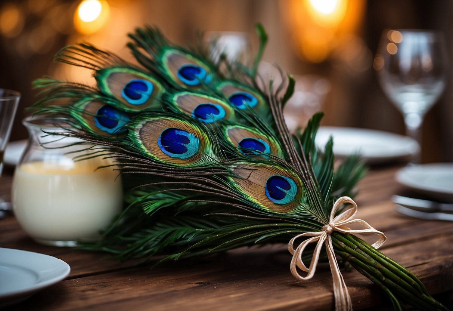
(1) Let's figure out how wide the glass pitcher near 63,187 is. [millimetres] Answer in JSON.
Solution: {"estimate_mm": 104}
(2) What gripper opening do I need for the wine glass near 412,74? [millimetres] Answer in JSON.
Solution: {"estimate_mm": 88}
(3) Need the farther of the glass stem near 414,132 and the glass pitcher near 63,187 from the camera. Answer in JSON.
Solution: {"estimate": "glass stem"}
